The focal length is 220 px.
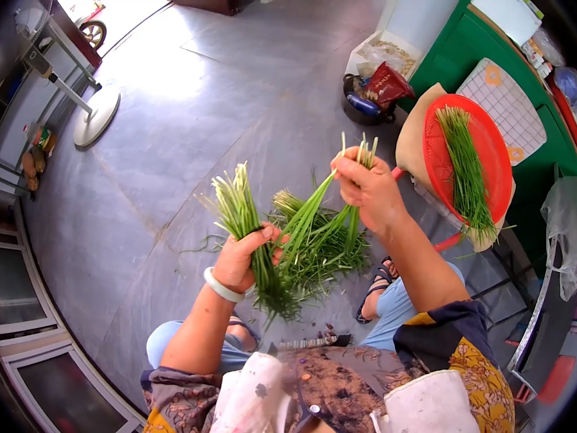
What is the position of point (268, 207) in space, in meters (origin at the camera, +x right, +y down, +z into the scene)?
(-0.072, -0.034, 0.792)

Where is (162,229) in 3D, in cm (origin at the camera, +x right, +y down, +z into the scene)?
(-48.4, 5.4, 75.3)

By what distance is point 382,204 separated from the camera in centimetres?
25.7

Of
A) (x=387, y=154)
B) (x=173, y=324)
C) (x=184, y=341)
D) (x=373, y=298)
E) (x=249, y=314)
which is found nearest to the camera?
(x=184, y=341)

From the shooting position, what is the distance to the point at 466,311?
223 millimetres

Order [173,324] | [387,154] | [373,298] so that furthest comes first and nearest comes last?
[387,154] → [373,298] → [173,324]

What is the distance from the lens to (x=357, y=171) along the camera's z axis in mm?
259

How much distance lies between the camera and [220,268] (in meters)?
0.313

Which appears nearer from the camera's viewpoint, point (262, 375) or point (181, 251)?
point (262, 375)

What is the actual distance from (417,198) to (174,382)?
0.945 m

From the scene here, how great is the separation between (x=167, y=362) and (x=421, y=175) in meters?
0.620

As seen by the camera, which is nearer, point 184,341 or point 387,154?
point 184,341

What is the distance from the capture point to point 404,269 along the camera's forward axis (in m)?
0.288

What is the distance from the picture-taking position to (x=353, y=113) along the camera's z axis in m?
0.813

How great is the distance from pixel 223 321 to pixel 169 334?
0.130m

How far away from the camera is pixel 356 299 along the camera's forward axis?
74.5cm

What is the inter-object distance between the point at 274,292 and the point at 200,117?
0.815 m

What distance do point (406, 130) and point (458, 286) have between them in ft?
1.370

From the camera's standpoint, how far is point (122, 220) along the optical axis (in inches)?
29.41

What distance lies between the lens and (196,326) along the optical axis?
277 mm

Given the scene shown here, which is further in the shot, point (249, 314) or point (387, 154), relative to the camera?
point (387, 154)

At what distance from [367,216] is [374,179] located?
6.0cm

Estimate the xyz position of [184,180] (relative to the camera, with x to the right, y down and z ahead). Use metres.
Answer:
(-0.398, -0.139, 0.778)
